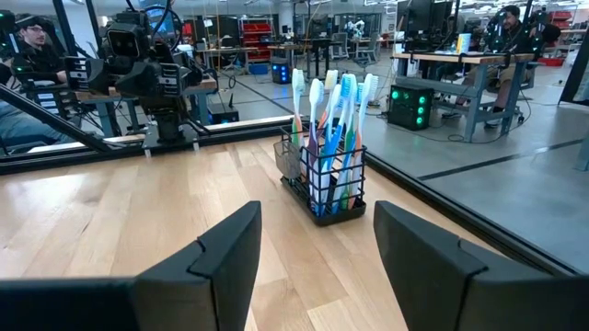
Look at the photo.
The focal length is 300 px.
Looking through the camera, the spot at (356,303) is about 0.3 m away.
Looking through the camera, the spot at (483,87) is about 2.9 m away.
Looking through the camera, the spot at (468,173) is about 2.4 m away.
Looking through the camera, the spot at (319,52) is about 5.7 m away.
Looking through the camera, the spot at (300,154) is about 0.4 m away.
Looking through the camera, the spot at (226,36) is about 5.5 m away.
